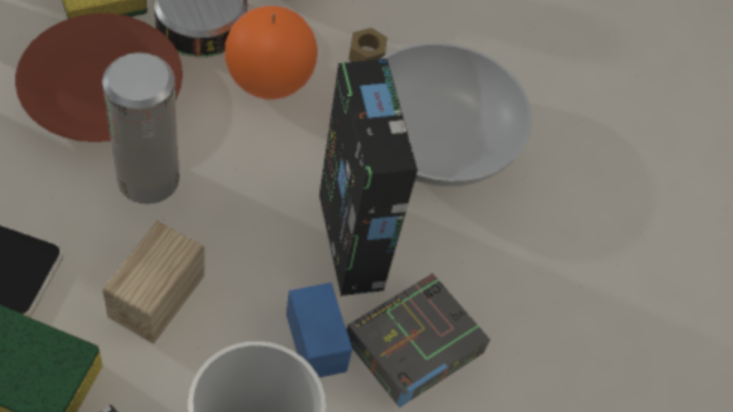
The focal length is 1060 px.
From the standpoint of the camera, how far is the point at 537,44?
1021 mm

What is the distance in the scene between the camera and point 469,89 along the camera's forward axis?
37.97 inches

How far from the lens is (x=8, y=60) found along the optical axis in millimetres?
940

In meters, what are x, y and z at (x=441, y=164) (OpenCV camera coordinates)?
(0.064, -0.036, 0.926)

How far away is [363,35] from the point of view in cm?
98.2

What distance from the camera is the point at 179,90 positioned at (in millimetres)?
917

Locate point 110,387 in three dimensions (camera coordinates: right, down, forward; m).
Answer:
(-0.193, 0.137, 0.778)

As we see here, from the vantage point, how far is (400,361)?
792 mm

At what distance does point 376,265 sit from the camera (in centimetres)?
81.5

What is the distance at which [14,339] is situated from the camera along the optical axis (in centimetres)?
75.5

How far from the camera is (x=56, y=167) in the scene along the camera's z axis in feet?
2.895
